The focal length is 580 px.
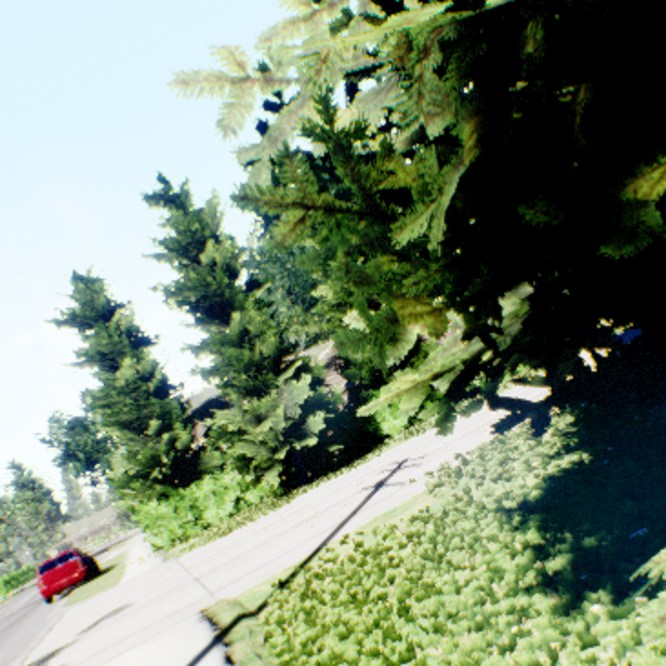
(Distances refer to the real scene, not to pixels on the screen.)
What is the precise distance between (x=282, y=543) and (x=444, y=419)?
9.43 metres

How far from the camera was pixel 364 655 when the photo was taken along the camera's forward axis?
12.0 ft

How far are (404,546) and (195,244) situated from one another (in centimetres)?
1778

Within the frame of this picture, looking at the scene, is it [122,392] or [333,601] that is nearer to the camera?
[333,601]

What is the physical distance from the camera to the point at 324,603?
543cm

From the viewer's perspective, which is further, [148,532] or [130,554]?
[130,554]

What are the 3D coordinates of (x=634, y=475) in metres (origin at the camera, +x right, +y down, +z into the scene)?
(2.64, 1.25, 4.73)

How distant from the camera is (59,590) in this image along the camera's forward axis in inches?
870

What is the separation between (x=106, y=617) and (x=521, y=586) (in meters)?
10.2

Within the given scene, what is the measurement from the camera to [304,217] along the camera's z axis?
69.8 inches

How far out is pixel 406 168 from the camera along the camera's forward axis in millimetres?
1732

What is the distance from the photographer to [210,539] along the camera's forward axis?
17203mm

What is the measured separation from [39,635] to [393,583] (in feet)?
41.1

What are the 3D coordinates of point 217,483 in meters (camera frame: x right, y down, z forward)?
(-4.60, 6.18, 23.41)

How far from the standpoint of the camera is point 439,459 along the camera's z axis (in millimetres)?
11834

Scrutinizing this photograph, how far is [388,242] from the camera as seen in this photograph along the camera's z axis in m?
1.83

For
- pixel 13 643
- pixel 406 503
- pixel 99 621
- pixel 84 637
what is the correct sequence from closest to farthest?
pixel 406 503
pixel 84 637
pixel 99 621
pixel 13 643

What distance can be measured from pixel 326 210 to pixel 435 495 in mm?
7075

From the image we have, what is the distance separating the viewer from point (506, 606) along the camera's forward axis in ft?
11.2

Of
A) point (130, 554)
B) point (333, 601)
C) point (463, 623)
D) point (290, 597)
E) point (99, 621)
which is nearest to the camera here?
point (463, 623)

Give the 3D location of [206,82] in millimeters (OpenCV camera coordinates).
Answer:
(-556, -1107, 2977)

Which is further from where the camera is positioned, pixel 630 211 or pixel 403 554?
pixel 403 554

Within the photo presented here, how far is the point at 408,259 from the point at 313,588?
505 cm
